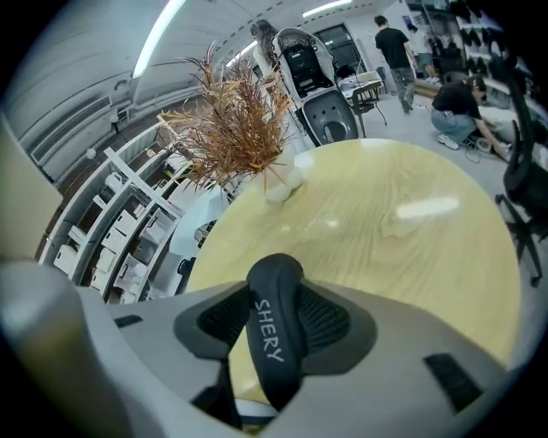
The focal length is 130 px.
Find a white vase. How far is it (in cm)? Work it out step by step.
Location: (280, 178)
Opposite edges: (263, 194), (294, 166)
Apparent span = √((294 − 263)² + (194 − 166)²) = 42 px
Actual span ≈ 7.6 cm
Distance = focal length × actual span ÷ apparent span = 130 × 7.6 ÷ 42 = 23.5 cm
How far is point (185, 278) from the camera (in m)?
1.474
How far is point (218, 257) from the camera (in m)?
0.270
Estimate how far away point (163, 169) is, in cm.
164.7
